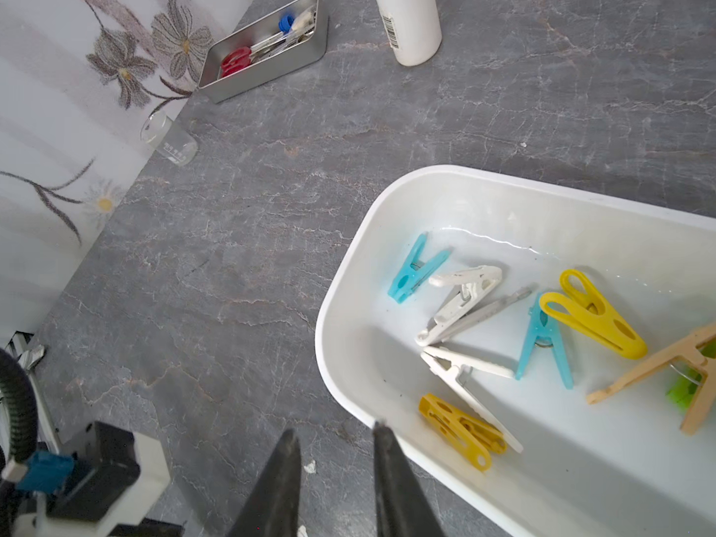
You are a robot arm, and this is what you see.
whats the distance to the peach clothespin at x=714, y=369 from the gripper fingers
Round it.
0.21 m
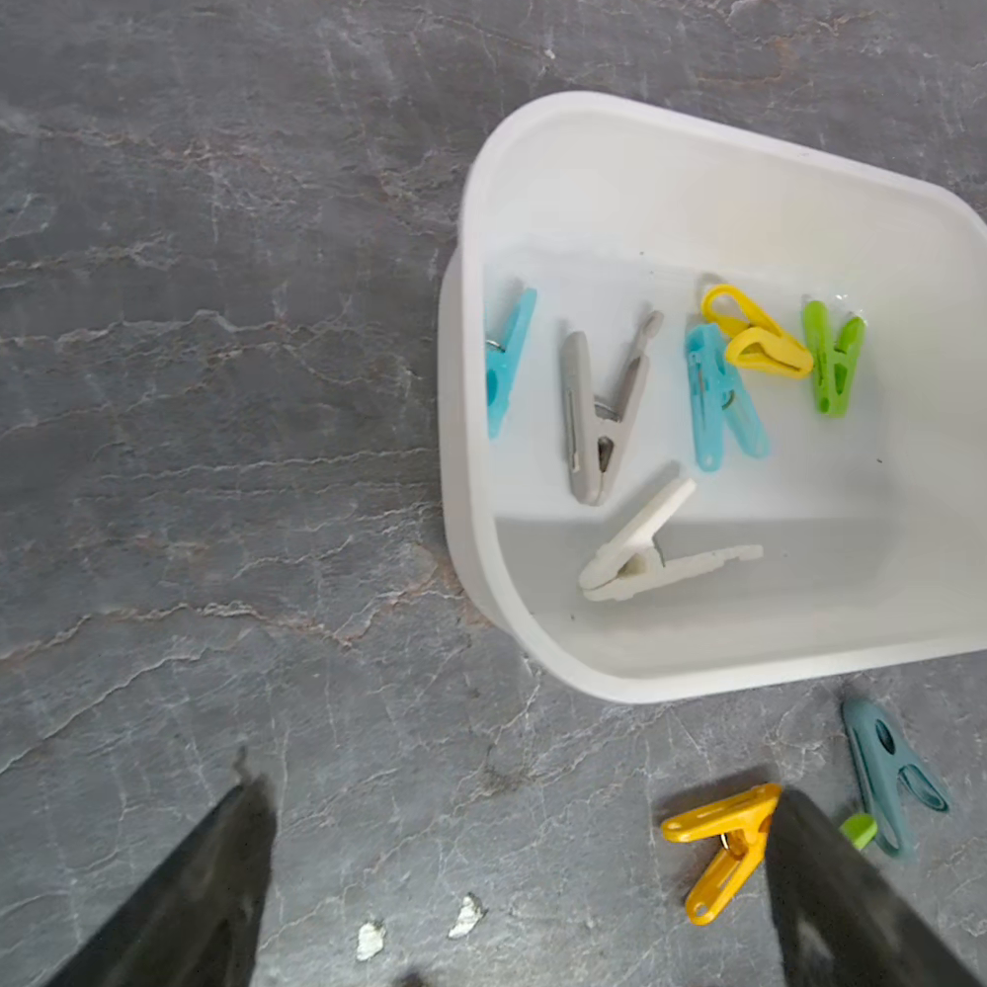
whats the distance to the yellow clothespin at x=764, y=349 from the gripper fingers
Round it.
0.22 m
